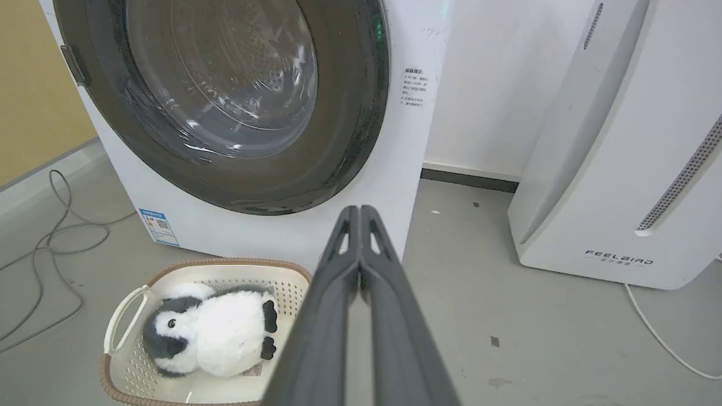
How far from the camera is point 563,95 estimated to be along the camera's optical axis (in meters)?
0.637

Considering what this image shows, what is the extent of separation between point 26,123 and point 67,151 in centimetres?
14.5

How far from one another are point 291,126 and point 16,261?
2.747 ft

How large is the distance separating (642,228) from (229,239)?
0.861 m

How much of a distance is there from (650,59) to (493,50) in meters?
0.393

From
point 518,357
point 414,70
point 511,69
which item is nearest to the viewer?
point 414,70

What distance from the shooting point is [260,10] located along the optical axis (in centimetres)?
38.3

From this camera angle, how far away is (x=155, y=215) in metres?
0.661

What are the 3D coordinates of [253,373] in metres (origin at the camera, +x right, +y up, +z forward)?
(-0.189, -0.300, 0.529)

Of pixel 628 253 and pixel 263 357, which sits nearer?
pixel 263 357

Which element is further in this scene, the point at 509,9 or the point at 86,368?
the point at 509,9

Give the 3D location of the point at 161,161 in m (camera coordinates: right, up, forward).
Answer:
(-0.346, 0.073, 0.511)

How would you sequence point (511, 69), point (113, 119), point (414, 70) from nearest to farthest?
point (414, 70) → point (113, 119) → point (511, 69)

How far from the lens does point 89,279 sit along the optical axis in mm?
675

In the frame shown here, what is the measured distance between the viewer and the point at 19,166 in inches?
33.33

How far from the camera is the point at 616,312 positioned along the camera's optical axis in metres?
0.677

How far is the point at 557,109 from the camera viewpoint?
2.179 feet

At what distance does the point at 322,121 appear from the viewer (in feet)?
1.340

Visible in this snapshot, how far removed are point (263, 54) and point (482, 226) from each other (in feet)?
2.399

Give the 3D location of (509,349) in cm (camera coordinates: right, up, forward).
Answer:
(29.6, -29.2, 60.8)

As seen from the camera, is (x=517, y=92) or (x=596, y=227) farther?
(x=517, y=92)

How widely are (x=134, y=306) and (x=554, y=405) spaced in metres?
0.739

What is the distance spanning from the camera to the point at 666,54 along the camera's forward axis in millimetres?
419
